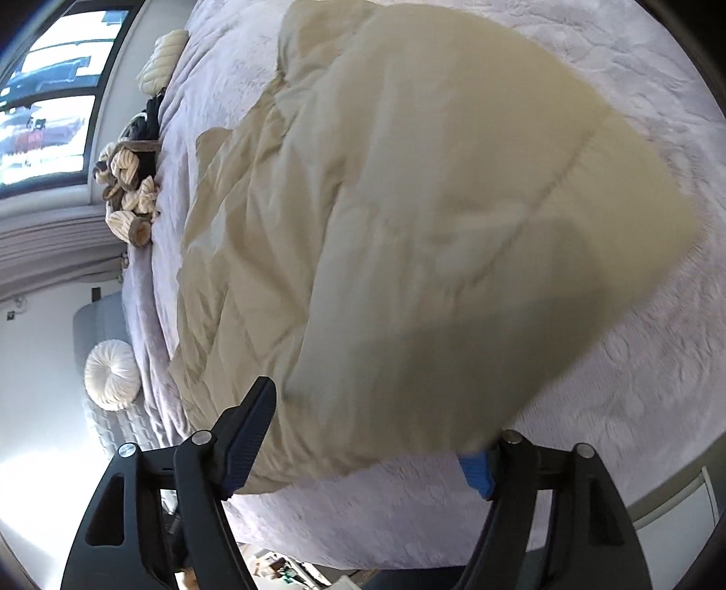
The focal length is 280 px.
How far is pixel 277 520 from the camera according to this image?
0.438m

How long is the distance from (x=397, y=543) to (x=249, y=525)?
0.648m

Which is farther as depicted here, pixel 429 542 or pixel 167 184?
pixel 167 184

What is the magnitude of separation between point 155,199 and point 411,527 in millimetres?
909

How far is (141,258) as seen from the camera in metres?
0.750

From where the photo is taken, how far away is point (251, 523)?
0.573 meters

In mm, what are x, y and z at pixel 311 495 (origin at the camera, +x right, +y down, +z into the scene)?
(-58, 250, 312)

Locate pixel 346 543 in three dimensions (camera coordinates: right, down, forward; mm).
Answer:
(-11, 308, 272)

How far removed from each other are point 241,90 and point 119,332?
1525 mm

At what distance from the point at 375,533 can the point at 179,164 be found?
737mm

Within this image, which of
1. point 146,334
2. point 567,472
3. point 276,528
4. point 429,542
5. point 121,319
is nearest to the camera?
point 567,472

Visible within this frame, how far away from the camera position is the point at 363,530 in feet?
0.810

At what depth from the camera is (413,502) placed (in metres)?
0.192

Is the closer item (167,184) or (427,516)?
(427,516)

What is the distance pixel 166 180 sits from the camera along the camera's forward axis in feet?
1.870

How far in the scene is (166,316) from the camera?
0.706 meters

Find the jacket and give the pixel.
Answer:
(408, 204)

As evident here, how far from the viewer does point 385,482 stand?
0.693 feet
